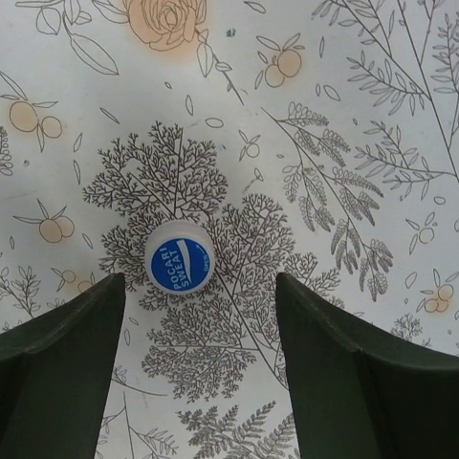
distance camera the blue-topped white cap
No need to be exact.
16 centimetres
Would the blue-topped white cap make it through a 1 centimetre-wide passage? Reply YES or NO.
NO
